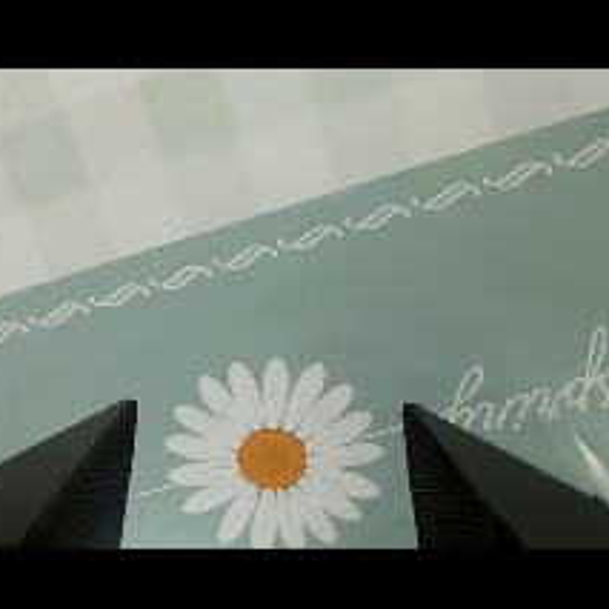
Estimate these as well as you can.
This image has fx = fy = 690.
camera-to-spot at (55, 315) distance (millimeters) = 361
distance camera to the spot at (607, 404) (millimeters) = 368
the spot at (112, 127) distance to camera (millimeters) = 335
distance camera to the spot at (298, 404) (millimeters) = 371
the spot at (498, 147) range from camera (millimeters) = 335
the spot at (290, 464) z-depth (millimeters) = 380
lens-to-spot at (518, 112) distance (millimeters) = 331
